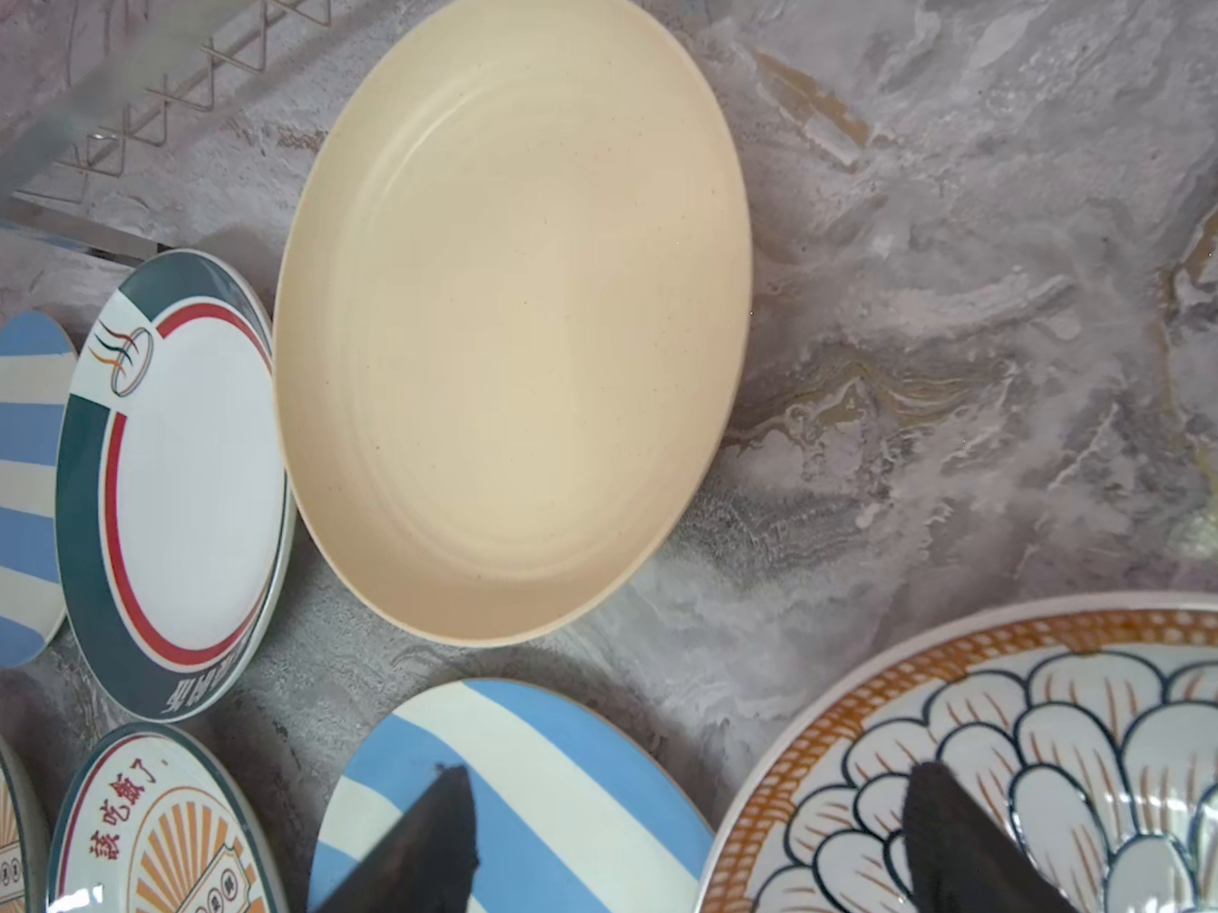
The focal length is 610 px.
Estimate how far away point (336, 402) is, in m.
0.25
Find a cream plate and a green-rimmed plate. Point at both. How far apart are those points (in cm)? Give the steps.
Cream plate: pixel (515, 288), depth: about 22.6 cm
Green-rimmed plate: pixel (170, 496), depth: about 31.4 cm
Difference in the image plane: about 21.7 cm
Depth difference = 31.4 - 22.6 = 8.8 cm
Straight-line distance = sqrt(difference in the image plane^2 + depth difference^2) = sqrt(21.7^2 + 8.8^2) = 23.4 cm
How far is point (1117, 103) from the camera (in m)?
0.15
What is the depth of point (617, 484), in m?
0.20
